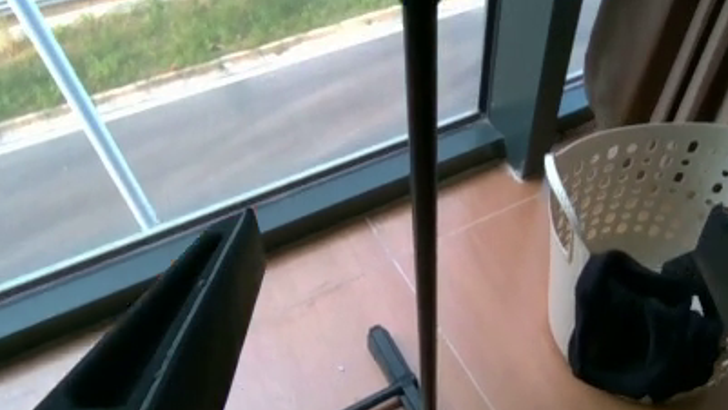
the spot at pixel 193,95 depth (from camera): 123 cm
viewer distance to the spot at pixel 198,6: 117 cm
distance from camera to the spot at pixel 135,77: 121 cm
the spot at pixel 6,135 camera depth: 115 cm
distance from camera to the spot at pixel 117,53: 117 cm
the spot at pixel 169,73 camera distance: 123 cm
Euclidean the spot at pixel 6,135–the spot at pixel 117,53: 24 cm
